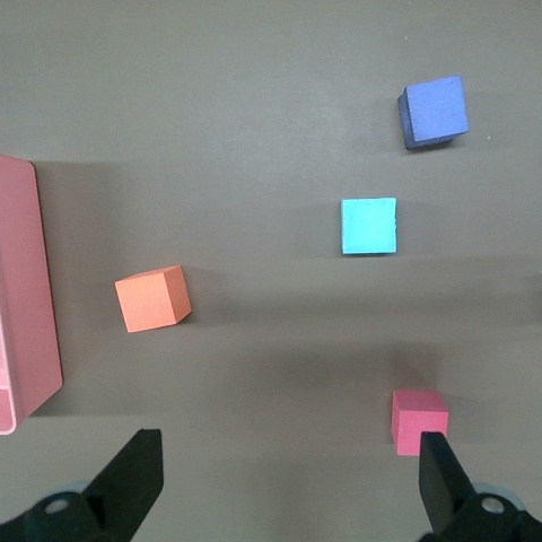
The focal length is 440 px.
vertical distance from gripper axis to the blue block at 368,219 (tool frame) (mm)? -> up 96mm
how far is the blue block at 368,219 in front of gripper along the direction its pointing
(in mm) -> about 332mm
Does reaching the blue block at 368,219 mean moving the hand left or right? -> right
